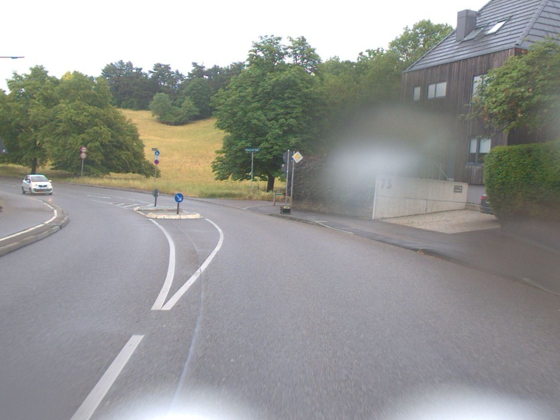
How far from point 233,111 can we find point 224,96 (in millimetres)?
3953

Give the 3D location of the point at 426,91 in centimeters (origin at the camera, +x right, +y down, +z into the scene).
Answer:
(808, -622, 3652)

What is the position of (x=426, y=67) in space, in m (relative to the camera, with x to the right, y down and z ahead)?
(8.11, -7.54, 36.59)

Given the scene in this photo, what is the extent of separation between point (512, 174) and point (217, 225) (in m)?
12.5

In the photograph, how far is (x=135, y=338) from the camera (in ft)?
23.0

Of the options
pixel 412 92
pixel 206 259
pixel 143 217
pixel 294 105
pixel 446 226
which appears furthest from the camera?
pixel 294 105

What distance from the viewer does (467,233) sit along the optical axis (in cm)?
2302

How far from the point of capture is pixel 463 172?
32.8 metres

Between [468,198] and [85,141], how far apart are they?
54598 millimetres

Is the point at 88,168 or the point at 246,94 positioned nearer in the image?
the point at 246,94

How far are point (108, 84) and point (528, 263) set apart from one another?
7356cm

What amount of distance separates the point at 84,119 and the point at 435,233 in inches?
2371

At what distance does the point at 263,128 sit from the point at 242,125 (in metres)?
2.51

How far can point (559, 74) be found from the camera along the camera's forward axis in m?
14.6

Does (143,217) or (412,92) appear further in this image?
(412,92)

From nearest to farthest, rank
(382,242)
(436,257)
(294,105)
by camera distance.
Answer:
1. (436,257)
2. (382,242)
3. (294,105)

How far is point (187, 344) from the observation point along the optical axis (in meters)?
6.87

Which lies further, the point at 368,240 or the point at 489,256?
the point at 368,240

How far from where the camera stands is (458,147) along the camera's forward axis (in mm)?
33217

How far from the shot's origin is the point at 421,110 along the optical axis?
36.9 meters

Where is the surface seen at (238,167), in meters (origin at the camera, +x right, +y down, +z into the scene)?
(-3.58, -3.45, 57.41)

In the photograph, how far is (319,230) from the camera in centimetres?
2455

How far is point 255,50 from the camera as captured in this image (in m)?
59.6
